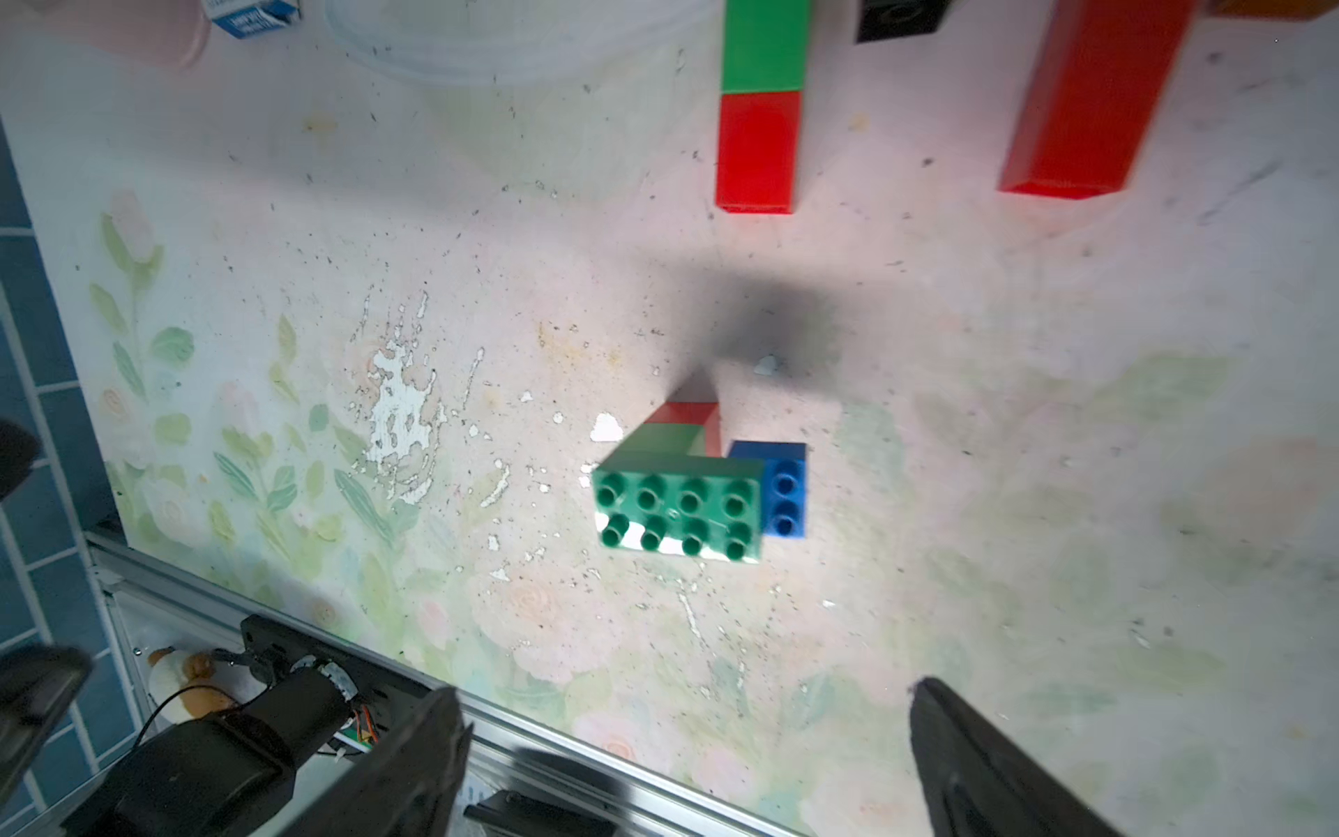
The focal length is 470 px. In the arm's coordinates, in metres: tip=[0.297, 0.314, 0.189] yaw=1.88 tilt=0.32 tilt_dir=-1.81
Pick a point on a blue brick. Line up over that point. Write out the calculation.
Blue brick: pixel (783, 475)
Going straight down, the gripper lands at: (738, 520)
Offset right in the image ≈ 0.013 m
Offset up in the image ≈ 0.009 m
Image right, in the arm's axes = (cos(yaw), sin(yaw)) = (cos(1.88), sin(1.88)) = (-0.304, 0.953)
Image up, in the arm's axes = (-sin(yaw), cos(yaw)) = (-0.953, -0.304)
Move = offset right · image right + offset up · image up = 0.013 · (-0.304, 0.953) + 0.009 · (-0.953, -0.304) = (-0.013, 0.010) m
Target = tip + move = (0.297, 0.314) + (-0.013, 0.010) = (0.284, 0.324) m
Length of the move = √((-0.013)² + 0.010²) = 0.016 m
Lined up before moving (within 0.02 m)? 0.016 < 0.02, so yes
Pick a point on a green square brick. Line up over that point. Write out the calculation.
Green square brick: pixel (760, 36)
Going straight down, the gripper lands at: (738, 520)
Offset right in the image ≈ -0.008 m, after correcting for the viewing angle (in raw pixels, the point is right of the landing spot)
Offset up in the image ≈ 0.157 m
Image right, in the arm's axes = (cos(yaw), sin(yaw)) = (cos(1.88), sin(1.88)) = (-0.304, 0.953)
Image up, in the arm's axes = (-sin(yaw), cos(yaw)) = (-0.953, -0.304)
Move = offset right · image right + offset up · image up = -0.008 · (-0.304, 0.953) + 0.157 · (-0.953, -0.304) = (-0.147, -0.055) m
Target = tip + move = (0.297, 0.314) + (-0.147, -0.055) = (0.150, 0.259) m
Length of the move = √((-0.147)² + (-0.055)²) = 0.157 m
Lined up before moving (within 0.02 m)? 0.157 ≥ 0.02, so no
